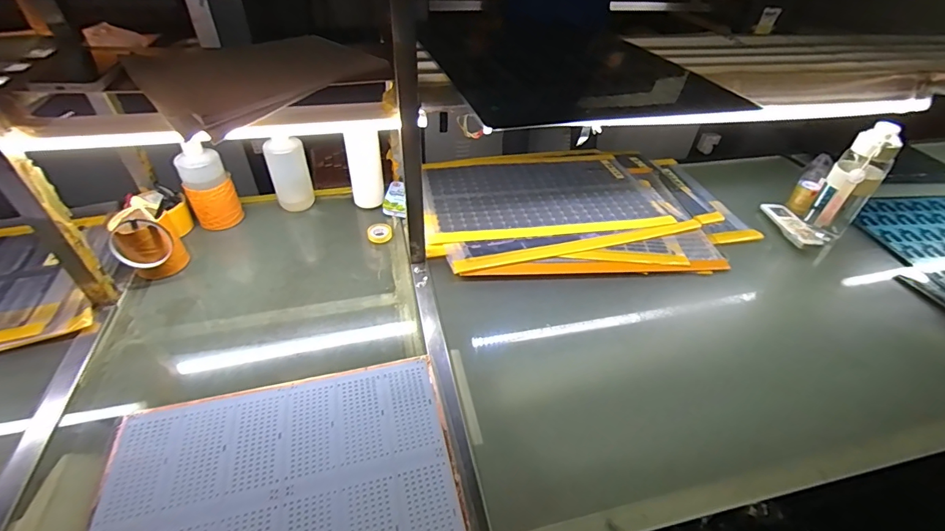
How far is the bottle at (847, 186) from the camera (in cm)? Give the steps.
Endpoints: (897, 123), (814, 228)
Physical size: about 27.2 cm
Apparent size = sqrt((897 - 814)^2 + (228 - 123)^2) = 134 px
Focal length: about 430 px
Depth = focal length * physical size / apparent size = 430 * 27.2 / 134 = 87.3 cm
